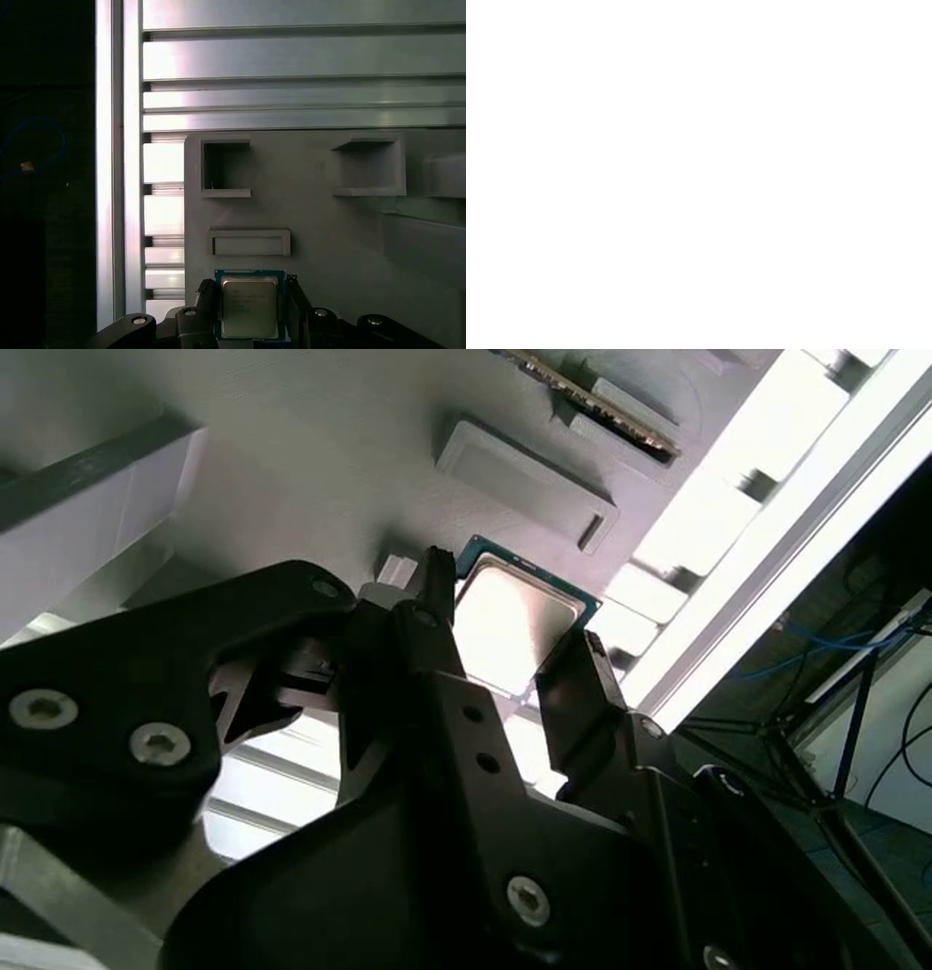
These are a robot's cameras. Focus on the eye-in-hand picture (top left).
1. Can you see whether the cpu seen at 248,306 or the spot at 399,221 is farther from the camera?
I think the spot at 399,221.
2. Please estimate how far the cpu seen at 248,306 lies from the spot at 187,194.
That's roughly 9.7 cm.
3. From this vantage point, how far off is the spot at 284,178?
About 21.2 cm.
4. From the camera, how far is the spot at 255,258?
Depth: 21.1 cm.
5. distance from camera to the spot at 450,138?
It's roughly 21.2 cm from the lens.
